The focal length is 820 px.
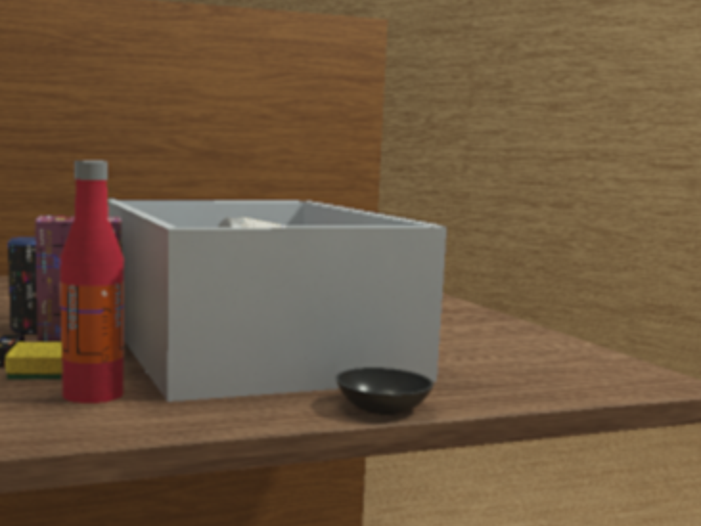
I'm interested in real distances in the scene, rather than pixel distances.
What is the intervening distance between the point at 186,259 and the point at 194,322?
0.063m

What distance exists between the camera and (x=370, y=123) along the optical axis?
172.5 cm

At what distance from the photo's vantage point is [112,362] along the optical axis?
77.4cm

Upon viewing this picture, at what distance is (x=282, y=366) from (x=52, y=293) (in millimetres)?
290

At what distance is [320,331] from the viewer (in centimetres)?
84.6

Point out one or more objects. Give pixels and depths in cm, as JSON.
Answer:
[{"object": "bottle", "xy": [92, 295], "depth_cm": 75.4}, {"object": "bowl", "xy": [385, 385], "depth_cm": 83.9}]

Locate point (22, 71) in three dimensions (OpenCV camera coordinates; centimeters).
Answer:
(-58.9, -34.4, 143.5)

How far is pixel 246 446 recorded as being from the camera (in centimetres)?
70.3

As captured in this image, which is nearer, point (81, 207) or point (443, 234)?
point (81, 207)

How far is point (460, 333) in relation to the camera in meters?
1.163

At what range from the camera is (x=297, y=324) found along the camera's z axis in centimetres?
83.4

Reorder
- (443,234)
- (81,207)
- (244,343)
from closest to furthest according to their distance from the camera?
(81,207) < (244,343) < (443,234)

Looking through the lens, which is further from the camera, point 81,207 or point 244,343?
point 244,343

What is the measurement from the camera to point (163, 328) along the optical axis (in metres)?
0.797

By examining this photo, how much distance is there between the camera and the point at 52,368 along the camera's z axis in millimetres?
835

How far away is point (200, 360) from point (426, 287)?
256 millimetres

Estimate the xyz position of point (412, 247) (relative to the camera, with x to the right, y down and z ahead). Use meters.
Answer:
(0.064, -0.015, 0.877)

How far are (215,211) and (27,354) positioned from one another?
41.5 centimetres
